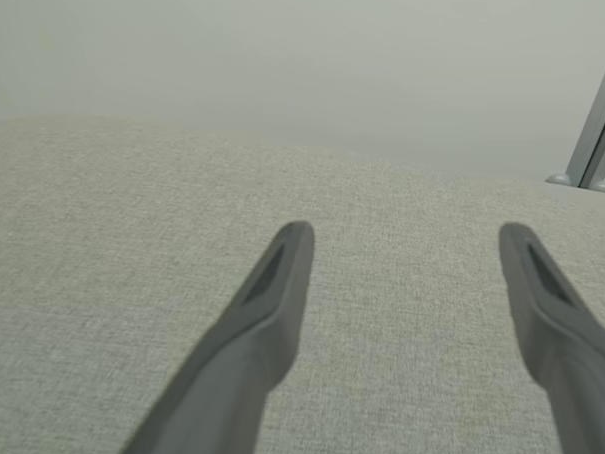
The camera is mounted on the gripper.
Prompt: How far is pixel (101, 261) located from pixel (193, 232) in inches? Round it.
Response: The vector from pixel (101, 261) to pixel (193, 232) has a length of 2 inches.

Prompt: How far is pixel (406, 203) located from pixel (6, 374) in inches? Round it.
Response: The vector from pixel (406, 203) to pixel (6, 374) has a length of 10 inches.

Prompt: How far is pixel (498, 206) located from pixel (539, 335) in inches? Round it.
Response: The vector from pixel (498, 206) to pixel (539, 335) has a length of 12 inches.

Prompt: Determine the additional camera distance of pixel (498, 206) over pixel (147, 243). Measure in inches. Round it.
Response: The range offset of pixel (498, 206) beyond pixel (147, 243) is 2 inches.

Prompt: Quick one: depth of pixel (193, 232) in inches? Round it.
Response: The range from the camera to pixel (193, 232) is 12 inches.

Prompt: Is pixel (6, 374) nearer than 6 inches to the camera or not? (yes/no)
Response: no

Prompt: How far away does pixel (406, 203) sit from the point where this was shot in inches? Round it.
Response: Pixel (406, 203) lies at roughly 14 inches from the camera.

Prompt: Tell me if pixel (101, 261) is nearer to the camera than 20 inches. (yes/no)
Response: yes

